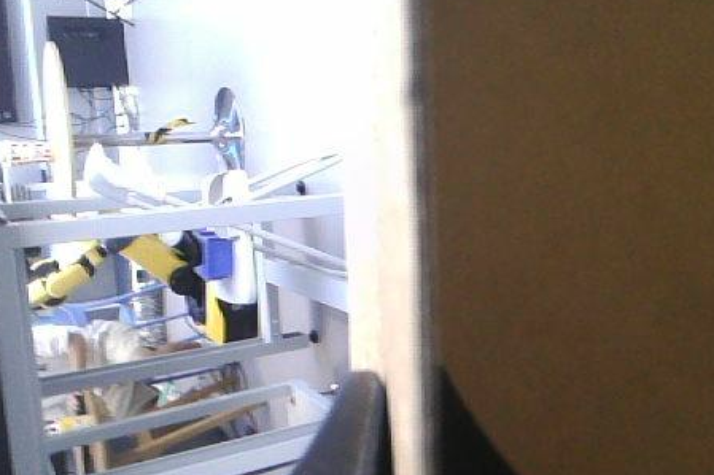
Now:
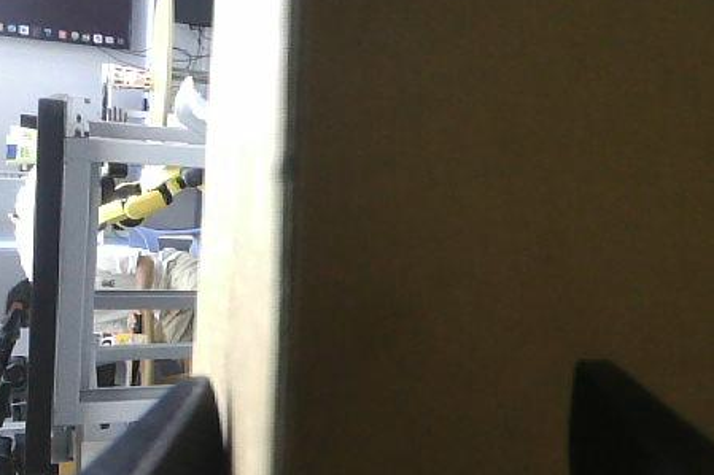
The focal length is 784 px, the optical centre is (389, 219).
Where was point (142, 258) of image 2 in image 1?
[72, 335]
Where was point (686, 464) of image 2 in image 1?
on the gripper
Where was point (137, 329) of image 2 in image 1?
[80, 411]
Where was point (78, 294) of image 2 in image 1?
[26, 387]
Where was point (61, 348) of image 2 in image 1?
[16, 447]
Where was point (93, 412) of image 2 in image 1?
out of view
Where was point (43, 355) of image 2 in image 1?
out of view
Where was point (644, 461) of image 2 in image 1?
on the gripper
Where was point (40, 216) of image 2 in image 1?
out of view
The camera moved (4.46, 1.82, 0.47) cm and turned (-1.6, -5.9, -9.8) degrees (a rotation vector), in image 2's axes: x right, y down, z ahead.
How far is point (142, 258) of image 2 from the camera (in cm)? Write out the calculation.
Same point in image 1: (72, 335)
Lens distortion: small
With the camera's turn undone = (72, 335) rotated by (1.6, 5.9, 9.8) degrees = (150, 262)
Disparity in x = 150 - 142 = 8 px, too small to triangulate
Depth ≈ 342.4 cm
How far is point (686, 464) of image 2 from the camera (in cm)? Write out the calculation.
Same point in image 1: it moves with the camera, so can't triangulate
Depth ≈ 8.6 cm
